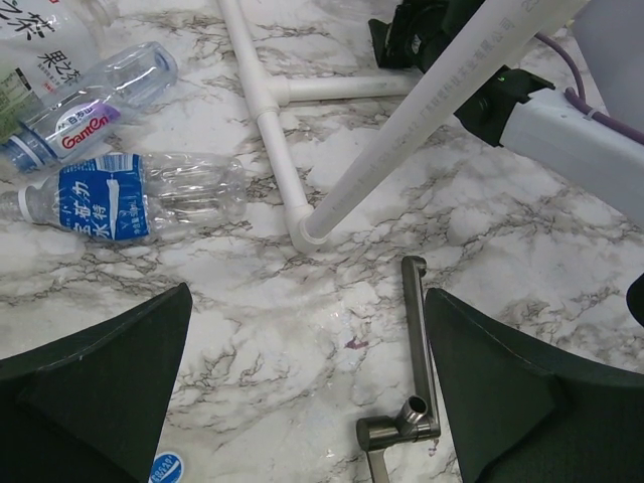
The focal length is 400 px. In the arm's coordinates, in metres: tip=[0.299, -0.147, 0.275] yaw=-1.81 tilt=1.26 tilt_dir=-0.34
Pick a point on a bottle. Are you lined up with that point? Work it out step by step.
Bottle: at (111, 196)
Going straight down, the gripper lands at: (233, 359)
Gap right in the picture ≈ -0.125 m
Gap up in the picture ≈ 0.134 m
Picture right, in the arm's axes = (cos(yaw), sin(yaw)) = (cos(-1.81), sin(-1.81)) = (-0.237, -0.972)
Picture up, in the arm's axes = (-sin(yaw), cos(yaw)) = (0.972, -0.237)
Move = gap right × picture right + gap up × picture up = -0.125 × (-0.237, -0.972) + 0.134 × (0.972, -0.237) = (0.160, 0.090) m
Target = tip + move = (0.299, -0.147) + (0.160, 0.090) = (0.459, -0.057) m
Distance to move = √(0.160² + 0.090²) = 0.184 m
Lined up (within 0.02 m)? 0.184 ≥ 0.02, so no
